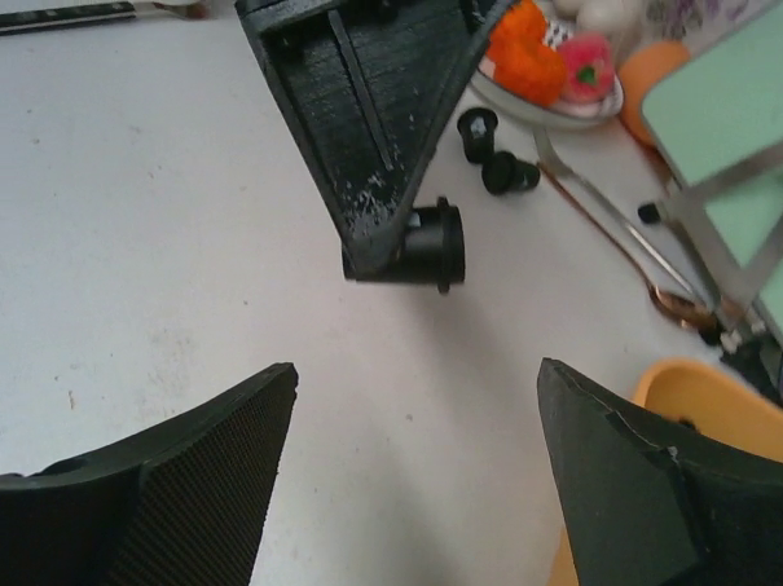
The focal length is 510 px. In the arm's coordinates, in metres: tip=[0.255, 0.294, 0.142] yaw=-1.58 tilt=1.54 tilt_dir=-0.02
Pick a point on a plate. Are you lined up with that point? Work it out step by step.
Plate: at (563, 115)
Where the gripper would land if lowered vertically: (322, 508)
Error right in the picture: about 0.180 m
Error up in the picture: about 0.367 m
Picture right, in the arm's axes = (cos(yaw), sin(yaw)) = (cos(-1.58), sin(-1.58)) = (-0.009, -1.000)
Picture up, in the arm's axes = (-sin(yaw), cos(yaw)) = (1.000, -0.009)
Move = error right * picture right + error up * picture up = 0.180 * (-0.009, -1.000) + 0.367 * (1.000, -0.009) = (0.365, -0.183) m
Target = tip + move = (0.255, 0.294) + (0.365, -0.183) = (0.620, 0.111) m
Distance to move = sqrt(0.365^2 + (-0.183)^2) = 0.408 m
Lined up (within 0.02 m)? 0.408 >= 0.02, so no
